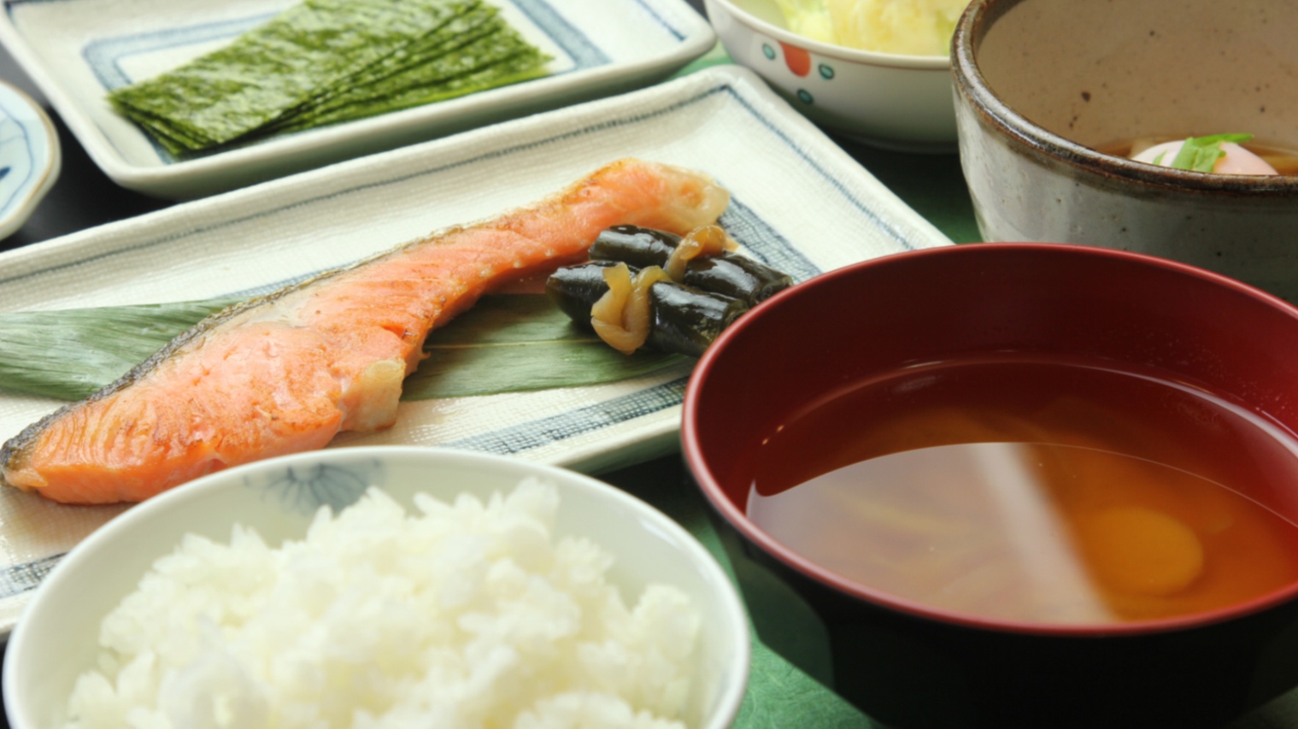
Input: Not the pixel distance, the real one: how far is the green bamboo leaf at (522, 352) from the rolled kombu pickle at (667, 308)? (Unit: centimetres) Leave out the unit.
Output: 3.9
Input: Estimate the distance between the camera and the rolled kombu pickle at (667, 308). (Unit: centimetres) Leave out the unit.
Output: 41.3
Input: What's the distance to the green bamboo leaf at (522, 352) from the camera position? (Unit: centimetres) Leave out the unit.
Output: 42.6
